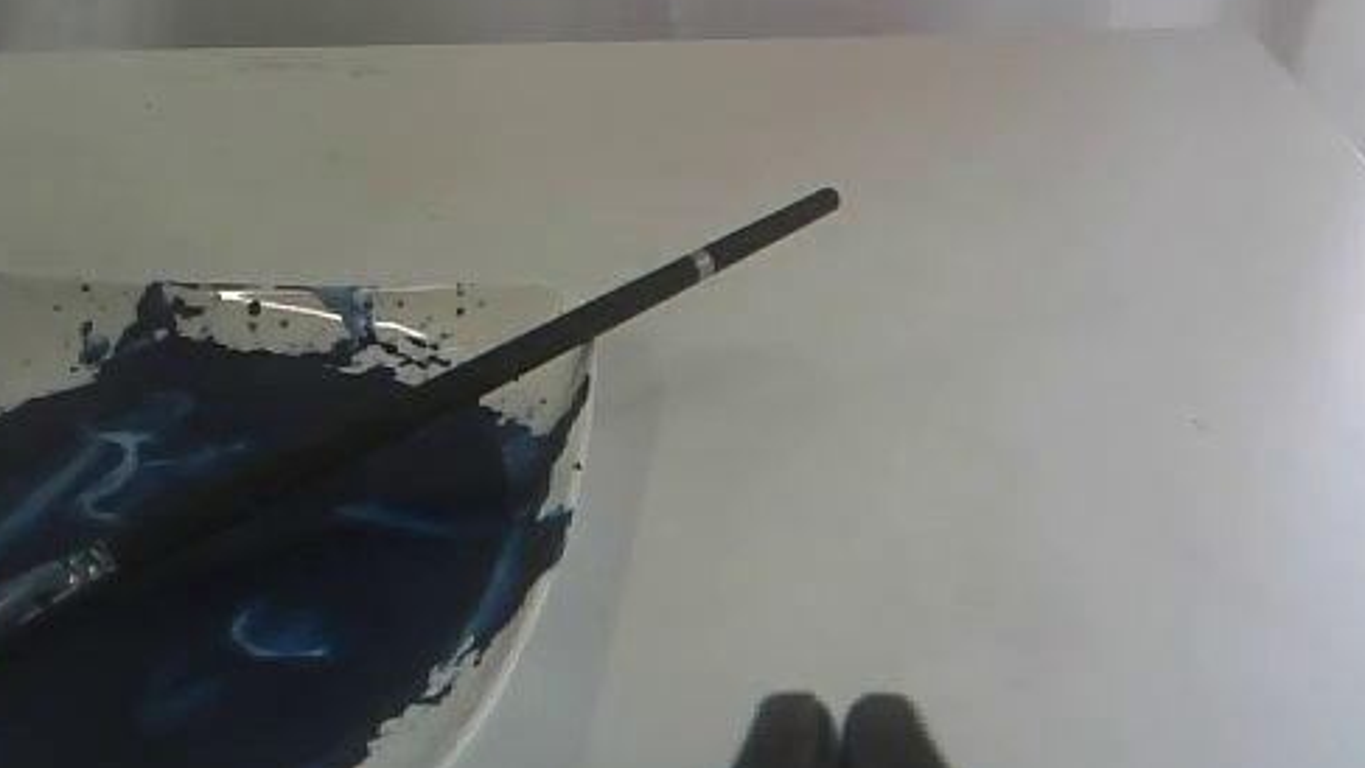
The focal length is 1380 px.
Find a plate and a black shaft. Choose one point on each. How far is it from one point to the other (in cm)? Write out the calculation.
Plate: pixel (220, 724), depth ≈ 32.6 cm
Black shaft: pixel (270, 477), depth ≈ 37.5 cm
Difference across the image ≈ 5.7 cm
Depth difference = 37.5 − 32.6 = 4.9 cm
Distance = √(difference across the image² + depth difference²) = √(5.7² + 4.9²) = 7.5 cm
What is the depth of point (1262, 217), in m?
0.548
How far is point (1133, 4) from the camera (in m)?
0.800
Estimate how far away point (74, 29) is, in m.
0.771
